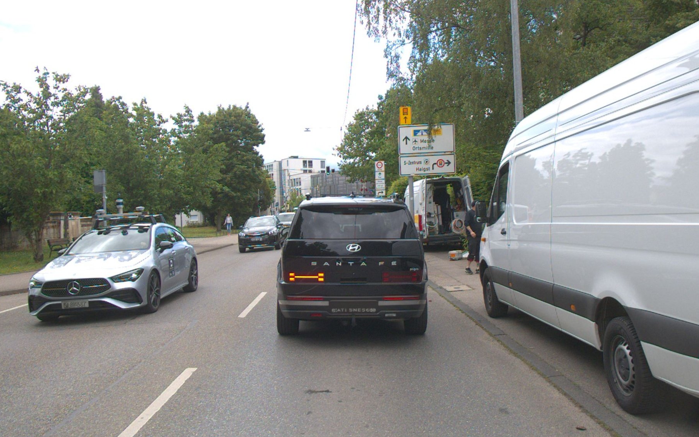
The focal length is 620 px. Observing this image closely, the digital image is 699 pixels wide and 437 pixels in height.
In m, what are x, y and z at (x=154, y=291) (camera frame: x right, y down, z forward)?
(-3.14, 1.12, 10.07)

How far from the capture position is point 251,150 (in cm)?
5973

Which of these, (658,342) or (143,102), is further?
(143,102)

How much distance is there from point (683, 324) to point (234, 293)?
9.33 m

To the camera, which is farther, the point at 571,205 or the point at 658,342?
the point at 571,205

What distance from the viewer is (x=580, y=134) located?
563 centimetres

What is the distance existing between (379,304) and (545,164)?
2340 mm

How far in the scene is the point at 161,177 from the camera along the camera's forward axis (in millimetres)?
31921

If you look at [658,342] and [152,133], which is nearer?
[658,342]

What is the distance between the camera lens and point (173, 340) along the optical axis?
767 cm

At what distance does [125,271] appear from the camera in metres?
9.91

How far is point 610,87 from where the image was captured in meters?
5.09

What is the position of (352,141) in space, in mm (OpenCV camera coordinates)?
(331, -7452, 62971)

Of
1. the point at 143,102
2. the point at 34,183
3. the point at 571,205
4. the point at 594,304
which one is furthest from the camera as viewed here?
the point at 143,102

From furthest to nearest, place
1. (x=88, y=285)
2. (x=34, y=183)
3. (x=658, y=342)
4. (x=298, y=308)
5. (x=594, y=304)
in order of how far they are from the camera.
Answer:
(x=34, y=183) > (x=88, y=285) > (x=298, y=308) > (x=594, y=304) > (x=658, y=342)

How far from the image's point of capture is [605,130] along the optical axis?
5.12 m

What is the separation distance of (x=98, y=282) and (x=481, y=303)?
6148 mm

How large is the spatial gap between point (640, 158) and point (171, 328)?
21.0ft

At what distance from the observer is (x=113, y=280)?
9912 millimetres

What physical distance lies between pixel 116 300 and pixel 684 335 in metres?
8.34

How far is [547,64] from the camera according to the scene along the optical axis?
1725 cm

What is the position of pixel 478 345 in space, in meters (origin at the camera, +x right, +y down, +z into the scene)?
(1.52, 1.42, 7.36)

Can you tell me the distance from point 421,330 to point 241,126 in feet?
172
